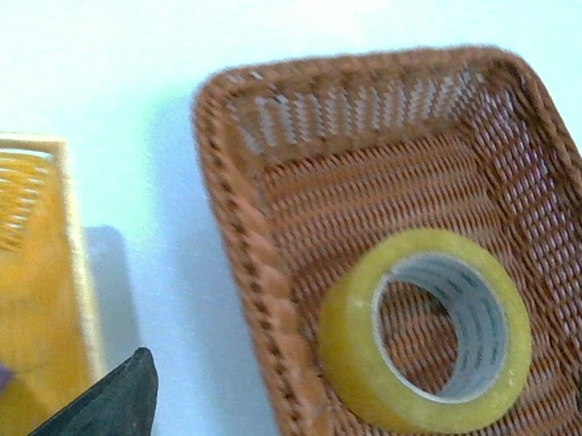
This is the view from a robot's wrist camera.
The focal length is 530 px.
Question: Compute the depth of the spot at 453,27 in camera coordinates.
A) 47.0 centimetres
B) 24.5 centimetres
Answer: A)

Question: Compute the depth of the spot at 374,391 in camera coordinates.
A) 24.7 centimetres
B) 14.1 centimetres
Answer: A)

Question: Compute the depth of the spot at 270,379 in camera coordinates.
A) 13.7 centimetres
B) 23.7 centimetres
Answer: B)

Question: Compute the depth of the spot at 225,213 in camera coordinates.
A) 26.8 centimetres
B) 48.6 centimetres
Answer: A)

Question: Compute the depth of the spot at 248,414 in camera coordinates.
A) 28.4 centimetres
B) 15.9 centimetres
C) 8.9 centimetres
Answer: A)

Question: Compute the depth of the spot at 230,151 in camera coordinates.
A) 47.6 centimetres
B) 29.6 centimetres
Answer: B)

